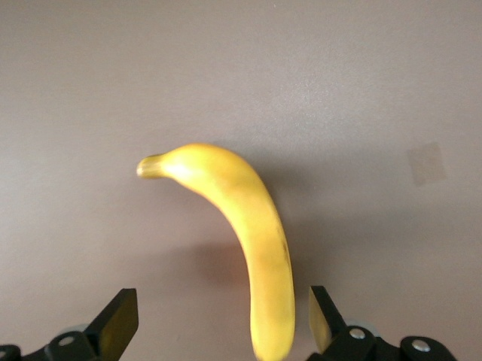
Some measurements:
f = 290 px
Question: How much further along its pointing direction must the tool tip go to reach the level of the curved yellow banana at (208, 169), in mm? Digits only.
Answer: 55

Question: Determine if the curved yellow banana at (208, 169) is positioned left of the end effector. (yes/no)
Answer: yes

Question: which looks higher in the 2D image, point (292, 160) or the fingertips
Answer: point (292, 160)

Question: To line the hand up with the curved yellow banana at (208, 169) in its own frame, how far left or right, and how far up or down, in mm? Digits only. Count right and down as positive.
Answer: (-15, -68)

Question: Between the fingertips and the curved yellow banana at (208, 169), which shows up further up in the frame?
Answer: the curved yellow banana at (208, 169)

